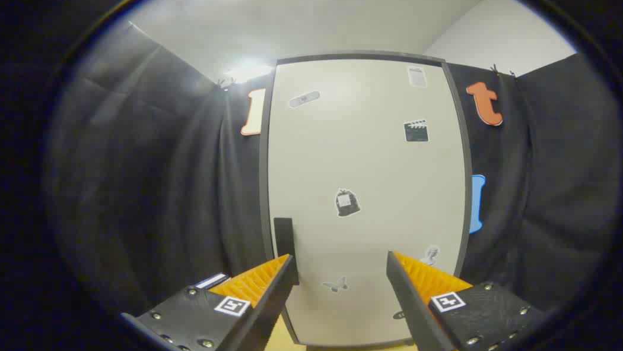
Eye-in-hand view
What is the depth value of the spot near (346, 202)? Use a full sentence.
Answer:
The spot near (346, 202) sits 11.4 inches from the camera.
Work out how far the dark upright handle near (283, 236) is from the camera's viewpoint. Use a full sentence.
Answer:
Along the camera's viewing axis, the dark upright handle near (283, 236) is 11.7 inches out.
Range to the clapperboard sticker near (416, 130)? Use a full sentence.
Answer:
From where the picture was taken, the clapperboard sticker near (416, 130) is about 10.6 inches away.
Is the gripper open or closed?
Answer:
The gripper is open, with a gap between its two fingers.
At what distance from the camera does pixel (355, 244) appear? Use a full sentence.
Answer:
The distance from the camera to pixel (355, 244) is 11.1 inches.
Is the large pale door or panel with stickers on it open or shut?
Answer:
It looks shut
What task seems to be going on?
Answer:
The gripper seems to be approaching a pale, sticker-covered door or panel, perhaps to open it.
